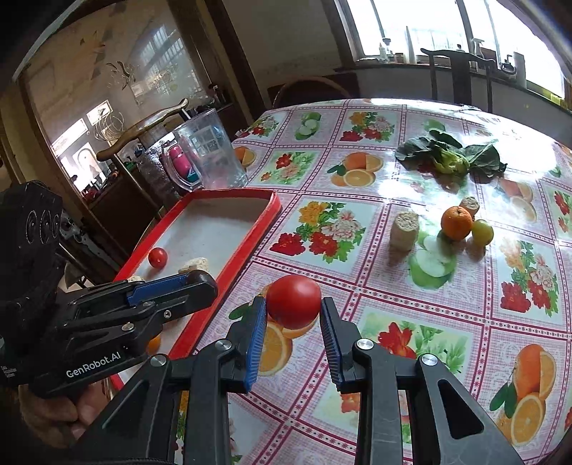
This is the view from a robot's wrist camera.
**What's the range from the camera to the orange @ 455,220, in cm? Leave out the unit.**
16.7

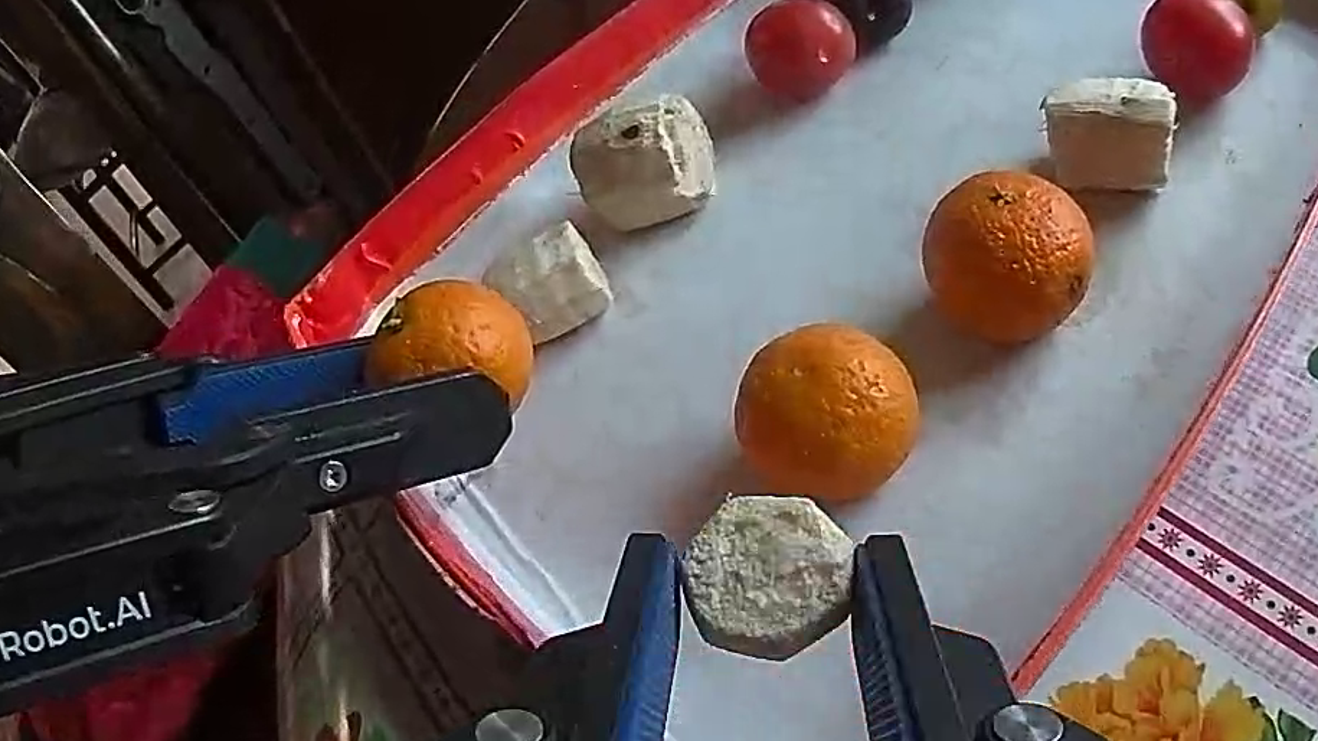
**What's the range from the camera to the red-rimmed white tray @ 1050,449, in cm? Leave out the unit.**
16.8

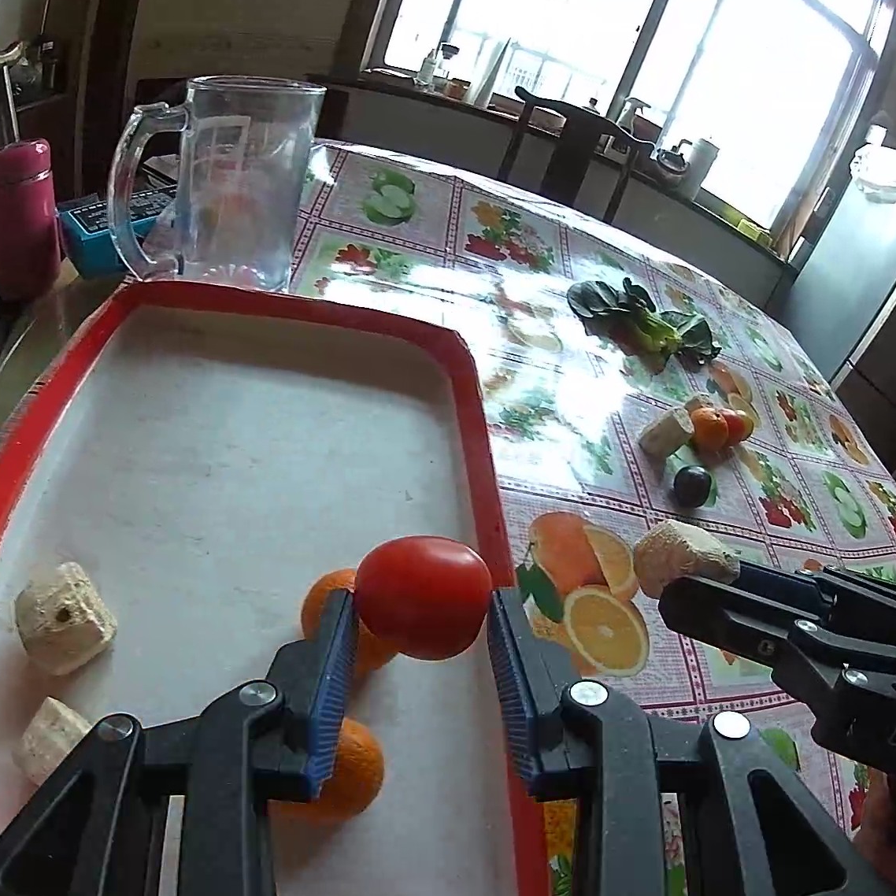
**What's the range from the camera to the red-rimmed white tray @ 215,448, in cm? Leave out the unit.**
21.0

